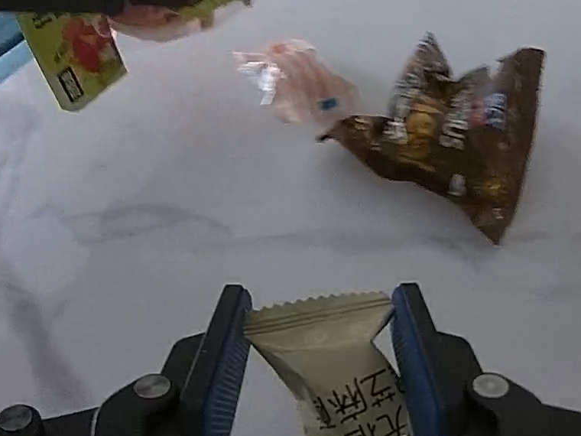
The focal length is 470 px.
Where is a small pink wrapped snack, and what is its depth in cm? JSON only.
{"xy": [296, 85], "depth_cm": 23.4}
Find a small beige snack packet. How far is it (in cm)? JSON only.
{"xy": [342, 398], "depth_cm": 9.5}
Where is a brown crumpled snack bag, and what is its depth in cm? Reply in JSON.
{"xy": [449, 138], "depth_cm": 18.3}
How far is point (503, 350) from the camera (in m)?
0.160
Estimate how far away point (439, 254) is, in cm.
18.9
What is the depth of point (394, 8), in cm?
31.5
